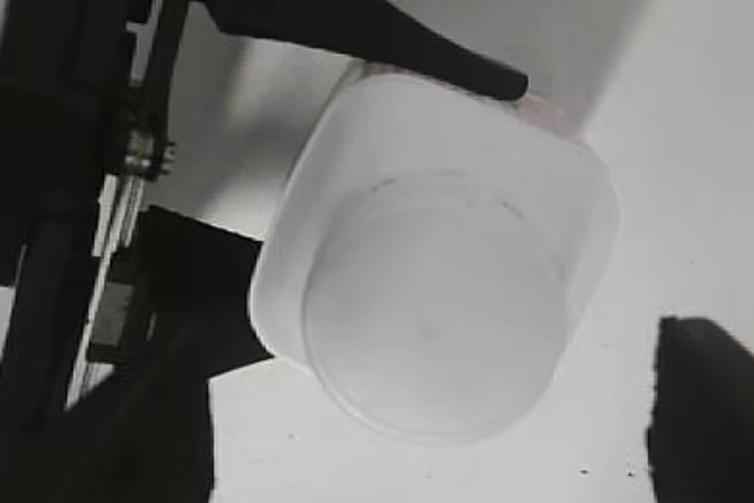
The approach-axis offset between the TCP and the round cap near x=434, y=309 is 0.016 meters.
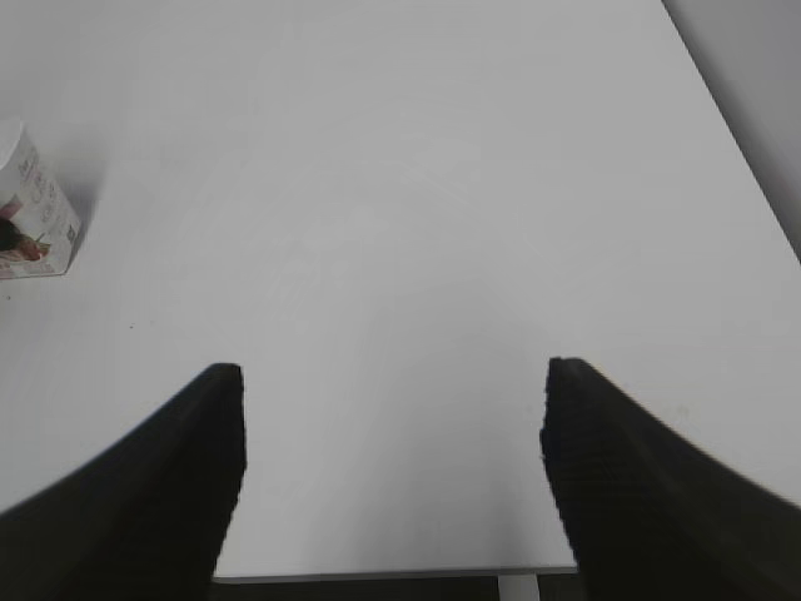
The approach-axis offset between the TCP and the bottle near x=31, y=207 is 0.283 meters.
